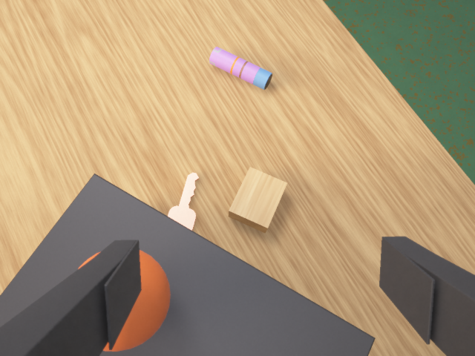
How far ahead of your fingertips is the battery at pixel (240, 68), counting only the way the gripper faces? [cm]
18.1 cm

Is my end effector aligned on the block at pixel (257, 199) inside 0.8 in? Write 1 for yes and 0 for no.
1

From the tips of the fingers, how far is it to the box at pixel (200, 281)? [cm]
5.9 cm

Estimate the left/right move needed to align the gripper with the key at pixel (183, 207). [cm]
Left by 4.4 cm

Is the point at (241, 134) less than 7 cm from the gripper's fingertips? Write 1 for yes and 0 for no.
0

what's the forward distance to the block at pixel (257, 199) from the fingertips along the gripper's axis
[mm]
125 mm

